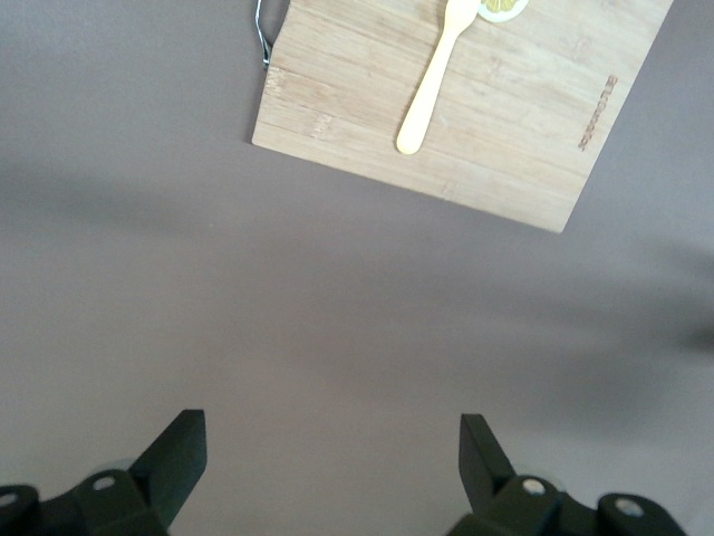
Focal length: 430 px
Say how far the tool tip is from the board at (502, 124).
roughly 34.0 centimetres
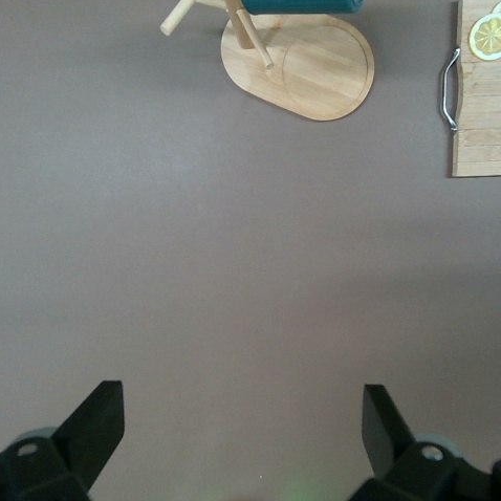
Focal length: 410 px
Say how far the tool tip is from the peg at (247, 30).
roughly 40.6 centimetres
